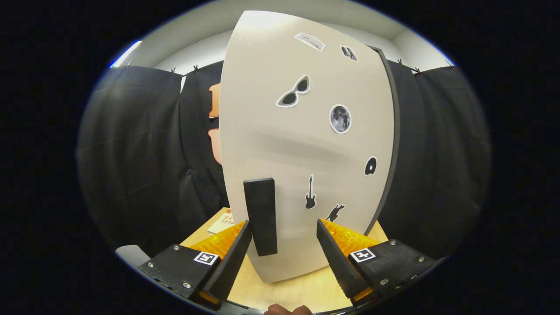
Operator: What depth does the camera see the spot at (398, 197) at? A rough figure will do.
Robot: 71 cm.
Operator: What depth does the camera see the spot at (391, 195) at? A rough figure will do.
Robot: 73 cm.
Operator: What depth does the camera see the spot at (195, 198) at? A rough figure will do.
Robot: 92 cm.
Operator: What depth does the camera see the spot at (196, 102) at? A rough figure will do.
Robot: 81 cm.
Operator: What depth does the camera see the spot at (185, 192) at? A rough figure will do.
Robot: 86 cm.
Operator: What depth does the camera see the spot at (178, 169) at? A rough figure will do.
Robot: 83 cm.
